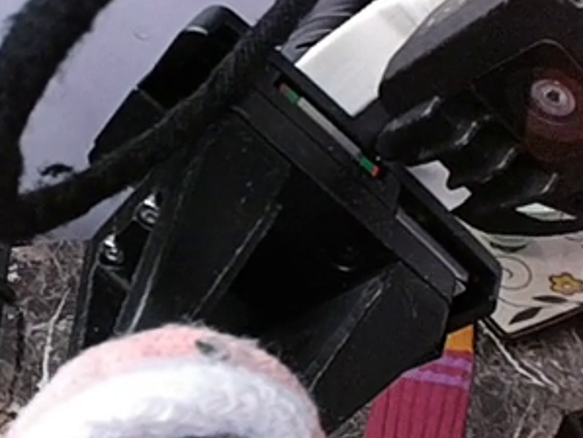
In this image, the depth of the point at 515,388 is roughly 49.1 cm.
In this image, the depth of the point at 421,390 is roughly 48.3 cm.
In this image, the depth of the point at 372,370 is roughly 13.9 cm.
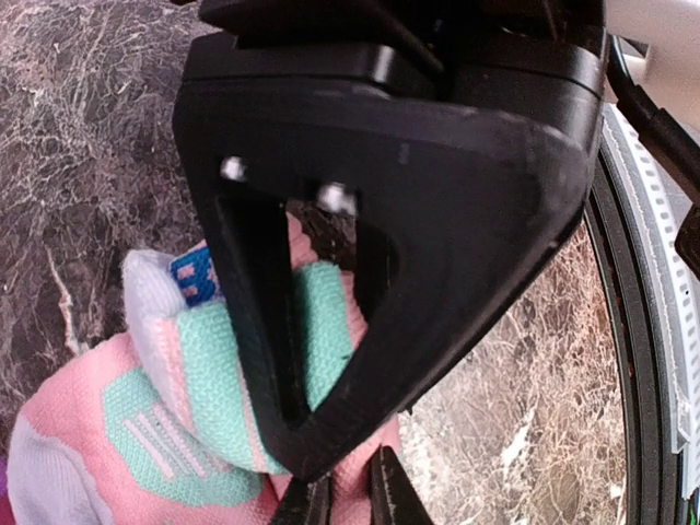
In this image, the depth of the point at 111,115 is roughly 11.8 cm.
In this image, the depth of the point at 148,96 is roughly 12.4 cm.
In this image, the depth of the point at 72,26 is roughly 12.1 cm.
